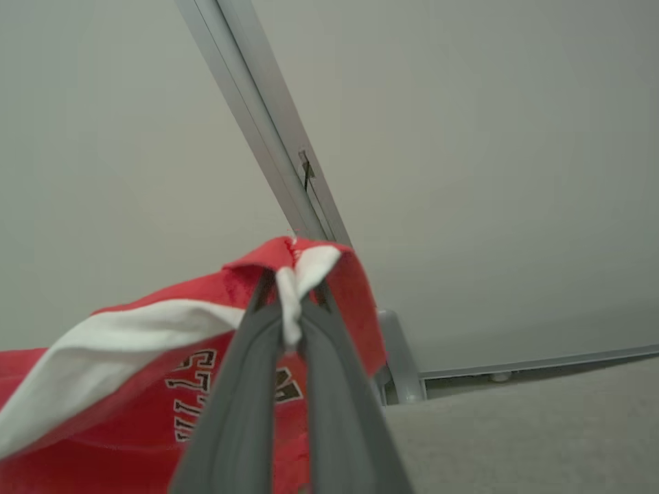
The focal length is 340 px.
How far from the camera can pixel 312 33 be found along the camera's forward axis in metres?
0.313

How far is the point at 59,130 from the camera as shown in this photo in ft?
1.198

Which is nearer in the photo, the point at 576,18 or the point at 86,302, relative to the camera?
the point at 576,18

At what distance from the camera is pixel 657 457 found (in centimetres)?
19.5

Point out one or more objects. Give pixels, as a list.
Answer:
- garment (64, 383)

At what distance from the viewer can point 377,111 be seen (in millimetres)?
346

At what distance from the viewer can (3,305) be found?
51.4 cm

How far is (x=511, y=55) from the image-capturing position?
31.6 centimetres

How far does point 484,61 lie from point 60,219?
1.783ft

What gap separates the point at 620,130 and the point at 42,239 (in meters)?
0.716

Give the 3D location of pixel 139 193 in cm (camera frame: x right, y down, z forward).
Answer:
(-24.2, -6.9, 40.4)

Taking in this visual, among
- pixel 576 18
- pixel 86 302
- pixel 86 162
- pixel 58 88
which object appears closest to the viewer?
pixel 576 18

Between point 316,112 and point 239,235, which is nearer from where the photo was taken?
point 316,112

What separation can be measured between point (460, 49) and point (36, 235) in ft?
1.912

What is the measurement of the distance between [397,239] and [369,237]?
3.3cm

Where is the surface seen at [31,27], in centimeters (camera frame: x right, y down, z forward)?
(-31.5, -23.4, 31.3)

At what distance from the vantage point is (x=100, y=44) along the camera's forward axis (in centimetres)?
32.2

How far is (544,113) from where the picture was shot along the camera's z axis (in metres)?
0.341
